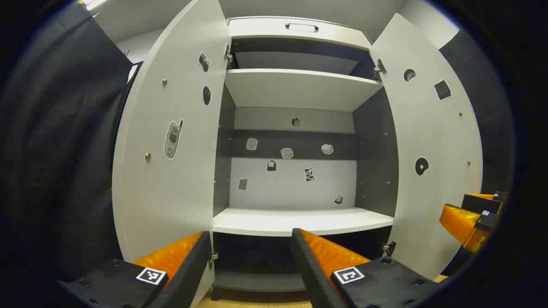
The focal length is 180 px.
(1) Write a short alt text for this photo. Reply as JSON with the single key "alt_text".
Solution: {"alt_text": "Fisheye view of an open white cabinet with stickers on its doors and back panel, and orange and black gripper parts in the foreground."}
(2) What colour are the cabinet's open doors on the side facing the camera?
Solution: The open doors are white.
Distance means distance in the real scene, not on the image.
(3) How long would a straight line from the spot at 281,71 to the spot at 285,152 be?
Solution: 33.8 cm
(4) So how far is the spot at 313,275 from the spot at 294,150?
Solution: 58.7 cm
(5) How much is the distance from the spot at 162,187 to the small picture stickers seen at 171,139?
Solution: 6.9 cm
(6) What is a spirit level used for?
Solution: A spirit level is used to check whether a surface is perfectly horizontal or vertical.
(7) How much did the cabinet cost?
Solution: Can't tell from the photo.
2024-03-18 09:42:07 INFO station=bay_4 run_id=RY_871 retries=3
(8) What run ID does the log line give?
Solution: The run ID in the log line is RY_871.
